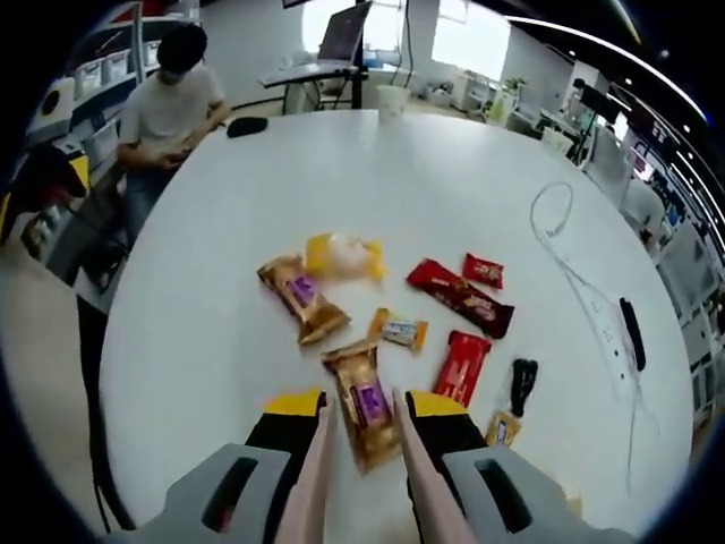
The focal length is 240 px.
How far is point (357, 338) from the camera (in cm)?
17.6
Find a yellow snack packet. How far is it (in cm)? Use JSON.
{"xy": [335, 255], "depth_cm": 19.4}
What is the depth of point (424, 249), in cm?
23.1
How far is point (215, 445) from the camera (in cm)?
11.7
